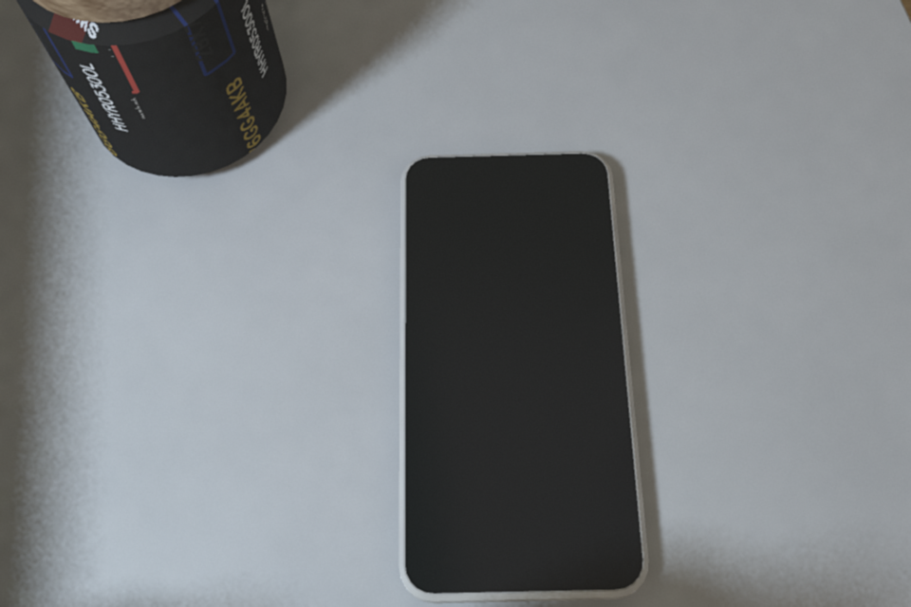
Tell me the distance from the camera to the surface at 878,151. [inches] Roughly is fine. 15 inches
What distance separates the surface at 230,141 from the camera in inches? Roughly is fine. 15 inches
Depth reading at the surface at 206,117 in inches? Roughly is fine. 14 inches
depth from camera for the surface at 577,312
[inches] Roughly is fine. 14 inches
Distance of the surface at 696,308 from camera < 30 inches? Yes
